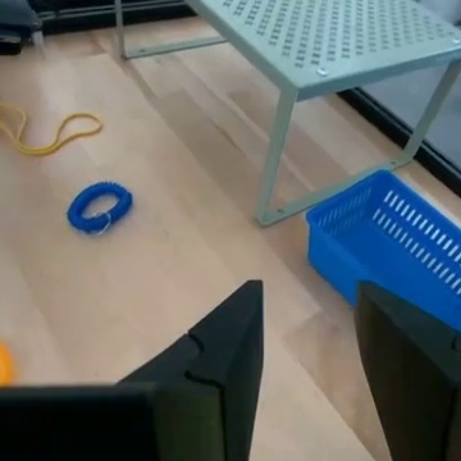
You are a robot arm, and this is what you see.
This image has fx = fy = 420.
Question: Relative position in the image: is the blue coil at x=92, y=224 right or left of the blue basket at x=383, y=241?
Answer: left

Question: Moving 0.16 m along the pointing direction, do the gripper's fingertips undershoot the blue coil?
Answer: yep

